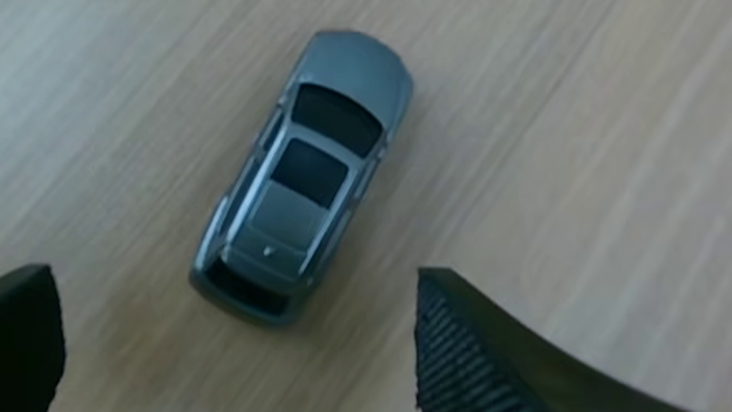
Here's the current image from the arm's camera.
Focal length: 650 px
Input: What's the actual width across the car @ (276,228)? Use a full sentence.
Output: A gripper closing on the car @ (276,228) needs an opening of about 2.4 centimeters.
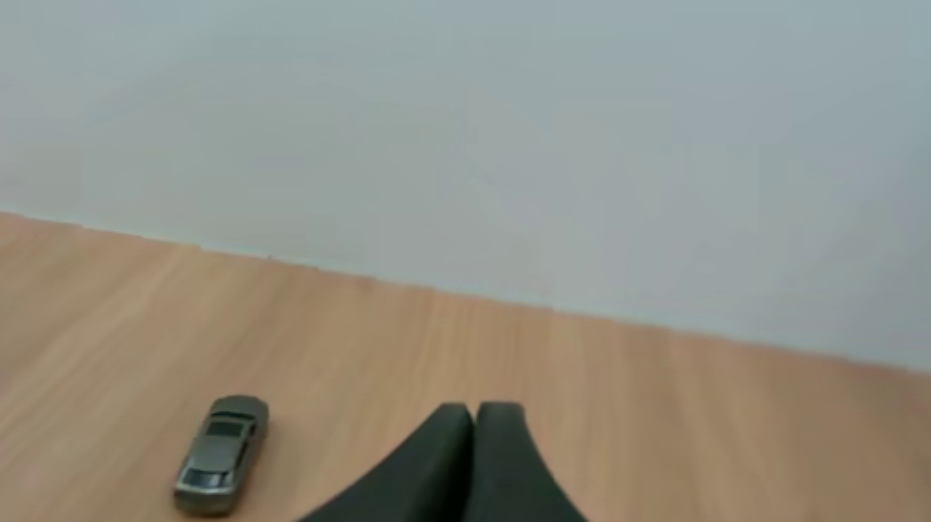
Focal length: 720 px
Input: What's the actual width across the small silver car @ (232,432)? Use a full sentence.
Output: A gripper closing on the small silver car @ (232,432) needs an opening of about 2.6 centimeters.
